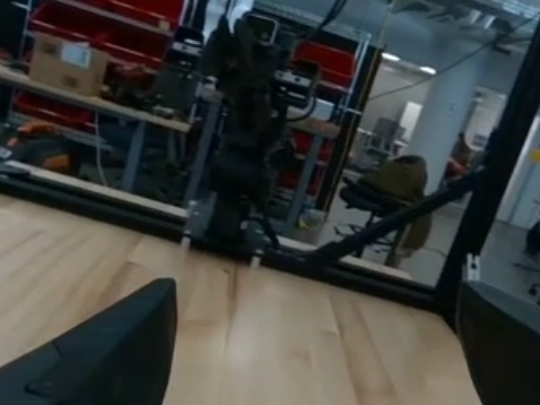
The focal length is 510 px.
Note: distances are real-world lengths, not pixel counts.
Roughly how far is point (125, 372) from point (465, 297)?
0.224 feet

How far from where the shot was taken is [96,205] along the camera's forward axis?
766mm

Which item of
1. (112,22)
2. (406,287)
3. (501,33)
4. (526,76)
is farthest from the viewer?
(501,33)

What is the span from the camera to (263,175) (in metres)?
0.739

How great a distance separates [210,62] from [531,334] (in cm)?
53.8

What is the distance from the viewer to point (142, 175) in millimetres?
3184

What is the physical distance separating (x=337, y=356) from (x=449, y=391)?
13.3 cm

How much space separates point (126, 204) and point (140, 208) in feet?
0.087

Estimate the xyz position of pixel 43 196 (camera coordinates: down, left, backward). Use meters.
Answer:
(-0.009, 0.332, -0.754)

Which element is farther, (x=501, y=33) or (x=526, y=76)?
(x=501, y=33)

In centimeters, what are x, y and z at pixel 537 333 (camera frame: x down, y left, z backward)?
(2.1, -4.3, -7.9)

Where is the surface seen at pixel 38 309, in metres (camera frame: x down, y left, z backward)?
(0.101, 0.217, -0.479)

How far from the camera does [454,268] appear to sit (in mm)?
801

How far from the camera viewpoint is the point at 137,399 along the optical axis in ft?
0.264

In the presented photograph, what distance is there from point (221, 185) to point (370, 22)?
4.259m

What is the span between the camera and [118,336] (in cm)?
7.4

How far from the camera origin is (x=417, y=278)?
89.5cm

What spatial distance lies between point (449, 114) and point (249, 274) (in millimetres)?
4206

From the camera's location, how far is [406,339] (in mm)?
671

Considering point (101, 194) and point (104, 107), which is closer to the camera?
point (101, 194)

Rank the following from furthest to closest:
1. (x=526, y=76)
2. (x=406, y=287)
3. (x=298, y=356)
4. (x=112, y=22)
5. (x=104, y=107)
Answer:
(x=112, y=22), (x=104, y=107), (x=406, y=287), (x=526, y=76), (x=298, y=356)

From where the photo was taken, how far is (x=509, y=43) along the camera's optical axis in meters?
4.453

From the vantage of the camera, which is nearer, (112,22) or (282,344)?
(282,344)
